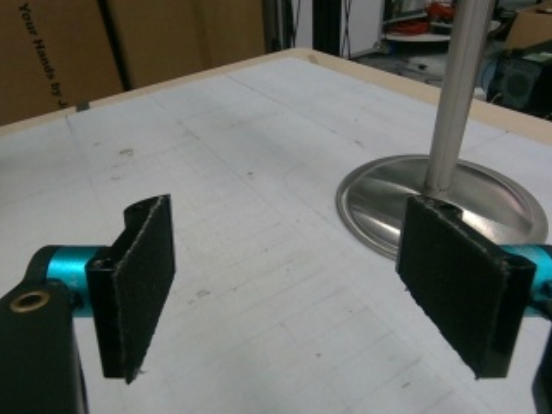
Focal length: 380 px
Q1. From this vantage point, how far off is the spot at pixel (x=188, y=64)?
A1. 186.1 centimeters.

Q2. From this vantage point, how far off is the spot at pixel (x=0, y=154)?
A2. 43.6 centimeters.

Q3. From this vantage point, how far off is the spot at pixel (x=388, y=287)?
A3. 23.9 centimeters.

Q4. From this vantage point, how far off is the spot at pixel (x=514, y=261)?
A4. 7.1 centimeters.

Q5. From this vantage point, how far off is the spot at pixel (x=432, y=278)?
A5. 9.2 centimeters.

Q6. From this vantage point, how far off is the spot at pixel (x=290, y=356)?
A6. 20.4 centimeters.

